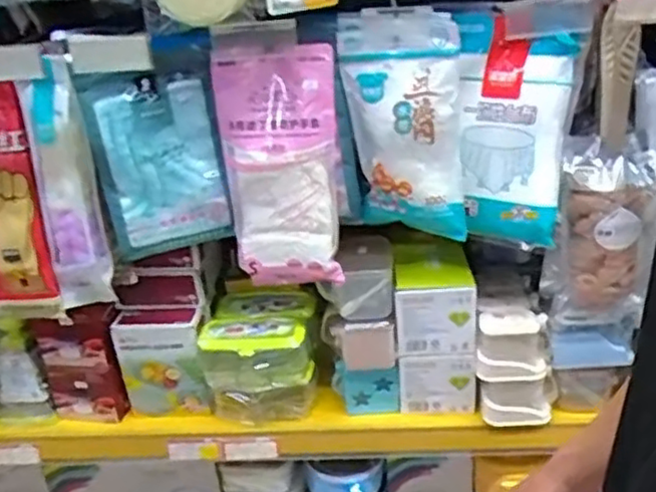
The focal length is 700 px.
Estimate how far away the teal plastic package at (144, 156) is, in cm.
94.1
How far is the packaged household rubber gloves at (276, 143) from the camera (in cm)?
94.2
